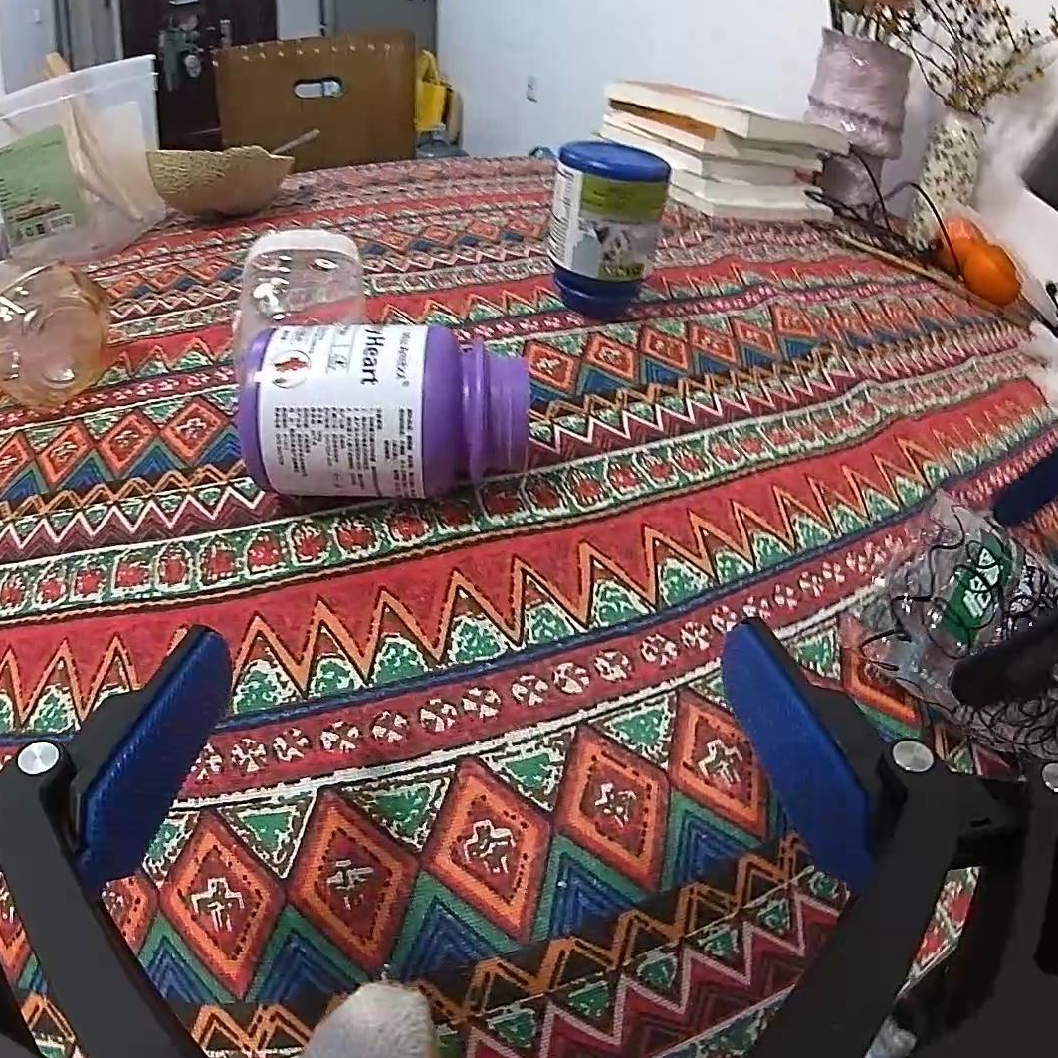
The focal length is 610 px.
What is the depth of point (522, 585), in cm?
20.1
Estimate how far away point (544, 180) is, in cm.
60.7
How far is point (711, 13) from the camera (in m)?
0.908
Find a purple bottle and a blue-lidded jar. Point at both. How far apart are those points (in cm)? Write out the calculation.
Purple bottle: pixel (360, 410), depth ≈ 19.2 cm
Blue-lidded jar: pixel (609, 194), depth ≈ 28.9 cm
Difference across the image ≈ 16.0 cm
Depth difference = 28.9 - 19.2 = 9.7 cm
Straight-line distance = √(difference across the image² + depth difference²) = √(16.0² + 9.7²) = 18.7 cm
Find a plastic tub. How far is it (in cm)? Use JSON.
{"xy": [79, 203], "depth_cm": 42.6}
